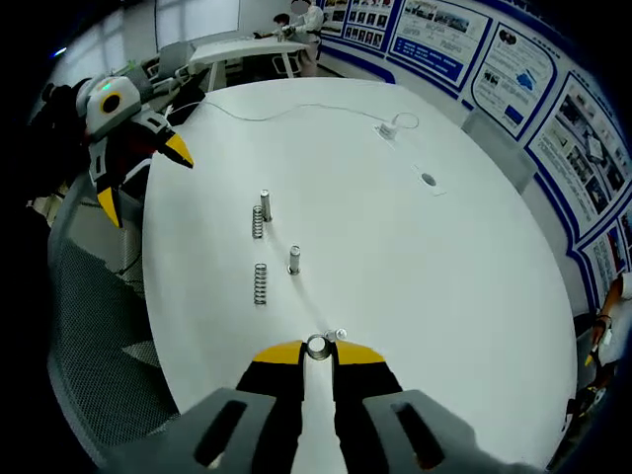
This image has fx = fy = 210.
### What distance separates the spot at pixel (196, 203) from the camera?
approx. 30.5 centimetres

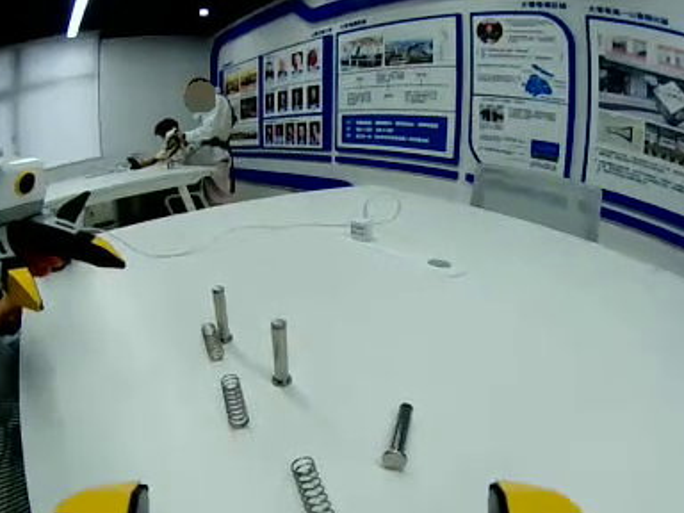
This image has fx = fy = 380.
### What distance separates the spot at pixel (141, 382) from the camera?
approx. 28.6 centimetres

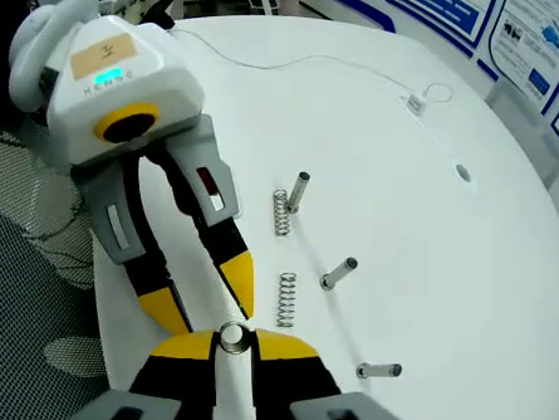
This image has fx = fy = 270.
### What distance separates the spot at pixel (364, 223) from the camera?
approx. 30.9 centimetres

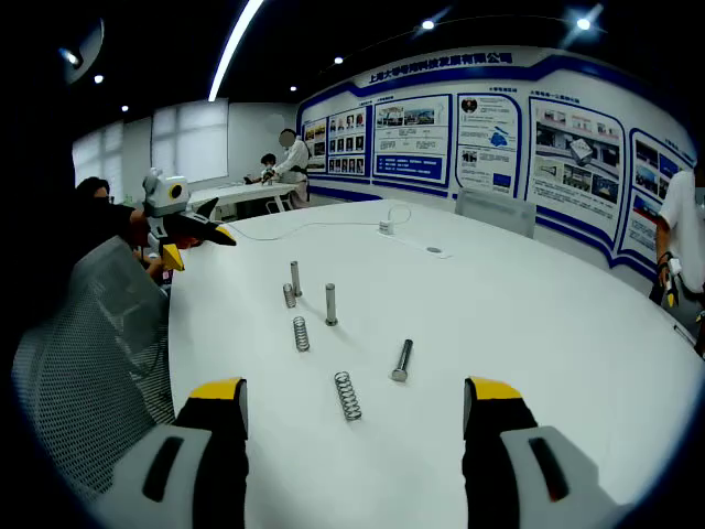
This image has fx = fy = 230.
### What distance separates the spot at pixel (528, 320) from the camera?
approx. 30.7 centimetres

